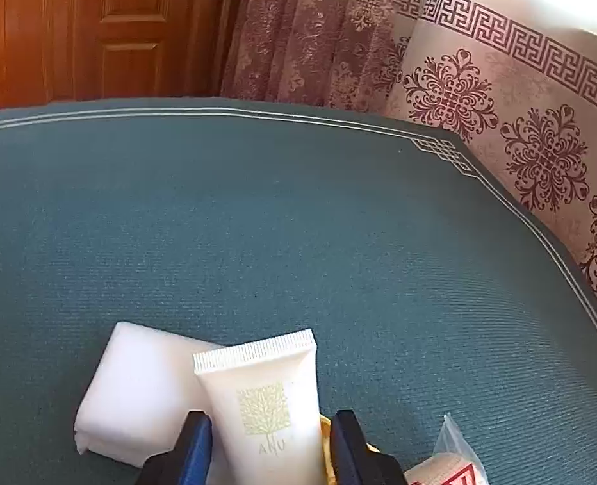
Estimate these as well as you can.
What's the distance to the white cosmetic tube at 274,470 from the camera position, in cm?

9.1 centimetres

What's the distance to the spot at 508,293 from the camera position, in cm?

25.2 centimetres

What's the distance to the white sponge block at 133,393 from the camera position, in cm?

10.9 centimetres

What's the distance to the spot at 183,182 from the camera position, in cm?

25.9 centimetres

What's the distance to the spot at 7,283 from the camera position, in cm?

16.1 centimetres

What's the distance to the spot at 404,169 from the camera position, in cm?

36.3 centimetres

